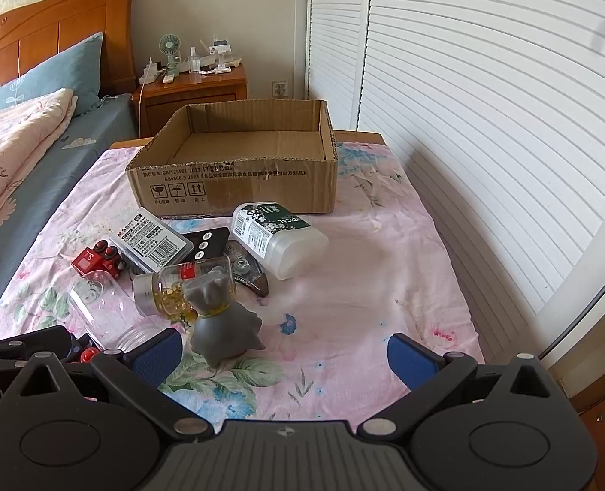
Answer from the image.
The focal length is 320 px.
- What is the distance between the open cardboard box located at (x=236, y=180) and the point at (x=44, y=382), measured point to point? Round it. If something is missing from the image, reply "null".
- The estimated distance from the point at (x=44, y=382) to the open cardboard box located at (x=236, y=180) is 31 cm.
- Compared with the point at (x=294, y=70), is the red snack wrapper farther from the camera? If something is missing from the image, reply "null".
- null
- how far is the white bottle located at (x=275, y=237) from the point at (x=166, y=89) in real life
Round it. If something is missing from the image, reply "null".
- The 3D distance between the point at (x=166, y=89) and the white bottle located at (x=275, y=237) comes to 112 cm.
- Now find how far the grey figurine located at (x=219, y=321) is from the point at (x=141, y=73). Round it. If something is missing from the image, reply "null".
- Straight-line distance, the point at (x=141, y=73) to the grey figurine located at (x=219, y=321): 147 cm.
